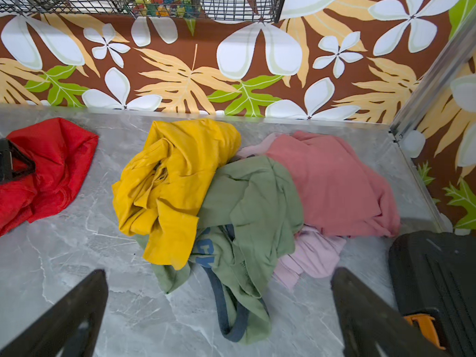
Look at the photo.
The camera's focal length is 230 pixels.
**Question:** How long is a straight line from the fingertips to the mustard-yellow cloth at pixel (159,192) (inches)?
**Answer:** 10.8 in

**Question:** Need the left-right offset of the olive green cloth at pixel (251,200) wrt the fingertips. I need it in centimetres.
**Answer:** right by 5.1 cm

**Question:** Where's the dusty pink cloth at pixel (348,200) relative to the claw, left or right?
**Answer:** right

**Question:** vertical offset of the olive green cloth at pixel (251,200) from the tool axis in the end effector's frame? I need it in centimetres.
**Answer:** down by 12.3 cm

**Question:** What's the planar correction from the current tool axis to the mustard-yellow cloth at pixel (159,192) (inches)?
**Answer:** left by 3.3 in and down by 5.0 in

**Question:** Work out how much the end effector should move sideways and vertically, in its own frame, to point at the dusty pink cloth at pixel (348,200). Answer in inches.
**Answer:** right by 8.7 in and down by 6.2 in

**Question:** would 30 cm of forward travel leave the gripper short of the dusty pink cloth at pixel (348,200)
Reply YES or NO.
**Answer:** NO

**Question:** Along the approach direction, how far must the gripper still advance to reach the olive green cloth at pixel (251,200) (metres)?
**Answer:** 0.203 m

